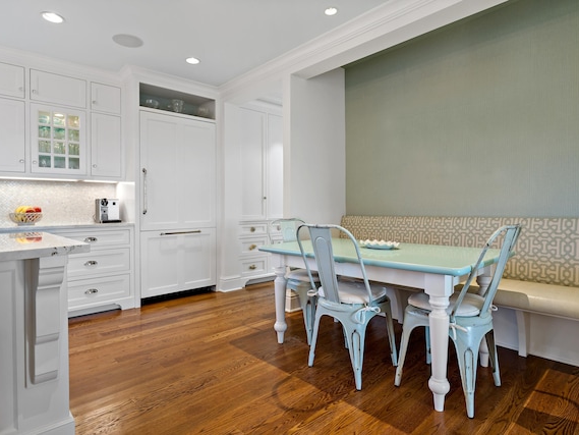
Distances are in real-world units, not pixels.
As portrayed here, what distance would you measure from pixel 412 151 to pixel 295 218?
1.30 metres

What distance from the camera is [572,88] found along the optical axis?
250 cm

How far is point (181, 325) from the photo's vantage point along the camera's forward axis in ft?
10.5

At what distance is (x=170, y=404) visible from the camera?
1.92 metres

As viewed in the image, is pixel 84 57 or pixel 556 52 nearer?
pixel 556 52

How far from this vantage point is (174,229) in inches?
162

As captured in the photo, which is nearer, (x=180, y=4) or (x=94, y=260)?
(x=180, y=4)

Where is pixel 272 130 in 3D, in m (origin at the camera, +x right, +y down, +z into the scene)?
(-0.23, -1.17, 4.95)

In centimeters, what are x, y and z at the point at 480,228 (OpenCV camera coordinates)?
(154, 9, 289)

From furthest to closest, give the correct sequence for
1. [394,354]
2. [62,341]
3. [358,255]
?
[394,354] → [358,255] → [62,341]

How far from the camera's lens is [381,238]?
11.5 ft

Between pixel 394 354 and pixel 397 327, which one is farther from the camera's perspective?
pixel 397 327

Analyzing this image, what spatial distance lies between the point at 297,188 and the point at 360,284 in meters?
1.44

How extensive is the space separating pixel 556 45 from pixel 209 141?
343 centimetres

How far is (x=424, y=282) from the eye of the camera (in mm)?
1876

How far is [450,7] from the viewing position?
93.0 inches

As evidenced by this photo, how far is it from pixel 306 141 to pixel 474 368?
2.56m

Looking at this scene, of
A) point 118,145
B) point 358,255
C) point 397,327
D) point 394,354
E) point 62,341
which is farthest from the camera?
point 118,145

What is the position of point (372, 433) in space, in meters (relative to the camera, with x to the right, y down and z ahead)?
(0.38, 0.98, 1.64)

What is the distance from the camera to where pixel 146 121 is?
3900mm

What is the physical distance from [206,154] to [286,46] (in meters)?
1.64

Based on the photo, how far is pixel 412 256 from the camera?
218cm

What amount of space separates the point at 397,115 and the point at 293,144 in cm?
108
